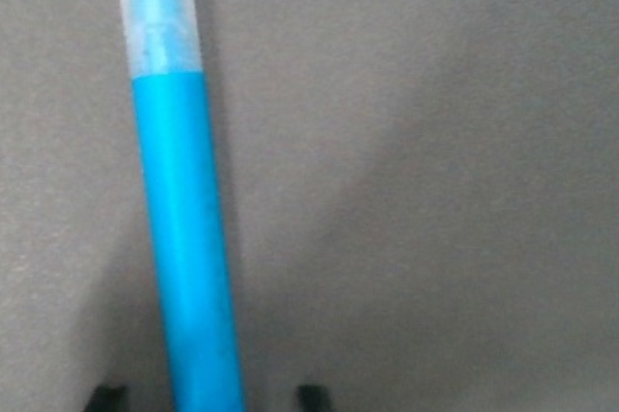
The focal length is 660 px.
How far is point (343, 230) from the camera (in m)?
0.149
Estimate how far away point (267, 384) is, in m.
0.155
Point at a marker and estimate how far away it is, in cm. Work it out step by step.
Location: (188, 282)
Edge pixels: (147, 203), (219, 194)
Span in the image = √((219 − 147)² + (203 − 194)²) = 73 px
Physical span ≈ 1.5 cm
Distance = focal length × physical span ÷ span in the image = 660 × 1.5 ÷ 73 = 13.6 cm
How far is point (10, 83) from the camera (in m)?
0.142
